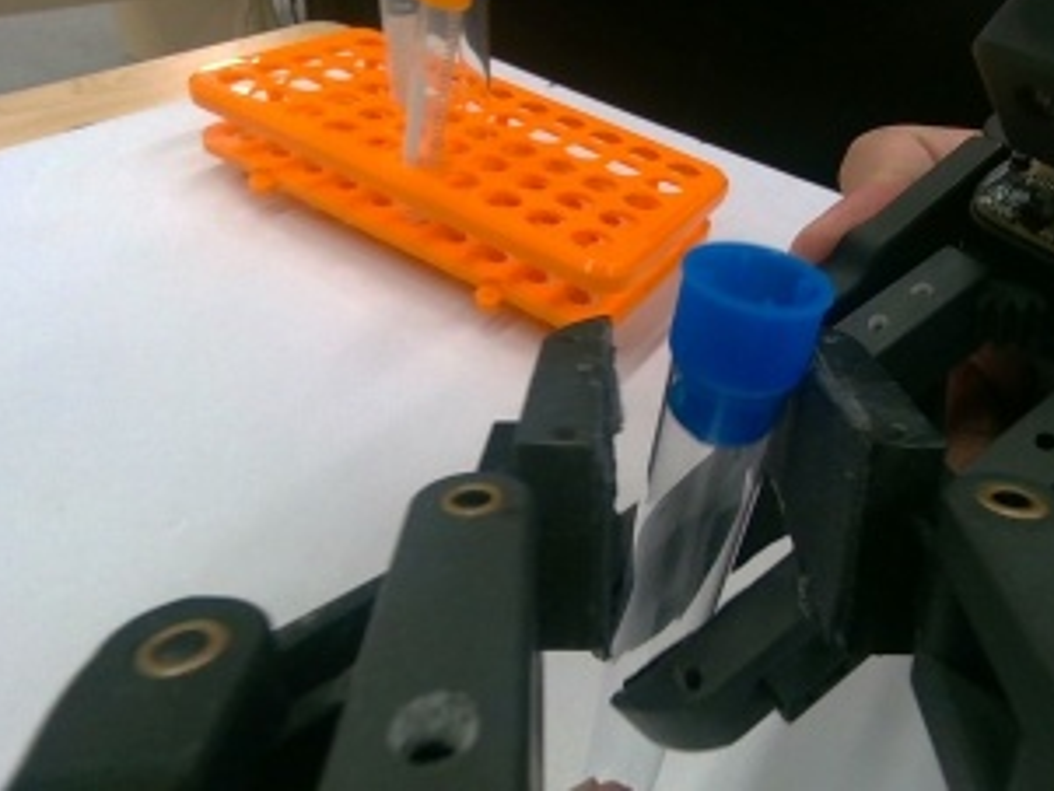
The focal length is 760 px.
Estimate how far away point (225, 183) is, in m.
0.380
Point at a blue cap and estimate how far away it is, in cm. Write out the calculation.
Position in the image: (747, 386)
Opposite edges: (727, 442), (764, 250)
Size in pixels = sqrt((764 - 727)**2 + (442 - 250)**2) = 196 px
Actual size ~ 2.4 cm
Distance from the camera = focal length * actual size / size in pixels = 760 * 2.4 / 196 = 9.3 cm
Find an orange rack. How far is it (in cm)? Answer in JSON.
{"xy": [558, 215], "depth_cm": 31.8}
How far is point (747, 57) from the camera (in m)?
1.051
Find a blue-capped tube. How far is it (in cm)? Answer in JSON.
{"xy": [695, 505], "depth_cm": 10.4}
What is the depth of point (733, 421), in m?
0.094
